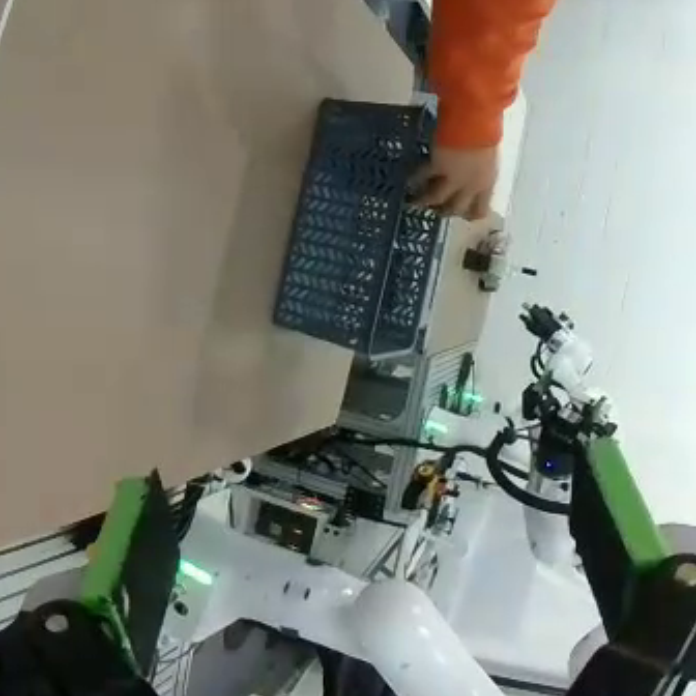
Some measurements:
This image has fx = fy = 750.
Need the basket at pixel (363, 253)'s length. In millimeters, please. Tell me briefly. Best guess, 281 mm.
